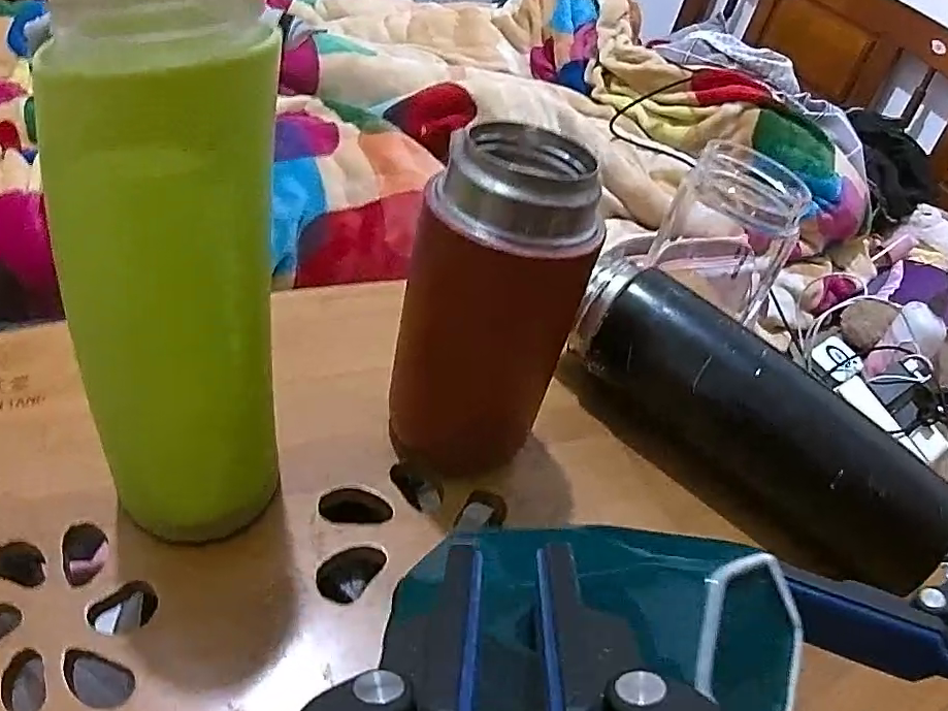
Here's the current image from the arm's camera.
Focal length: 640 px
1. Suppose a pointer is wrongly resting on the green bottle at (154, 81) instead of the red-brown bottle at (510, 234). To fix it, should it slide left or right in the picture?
right
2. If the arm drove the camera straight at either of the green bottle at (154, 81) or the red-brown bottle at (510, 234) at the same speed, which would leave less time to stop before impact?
the green bottle
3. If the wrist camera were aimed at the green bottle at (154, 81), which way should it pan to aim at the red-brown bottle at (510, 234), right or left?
right
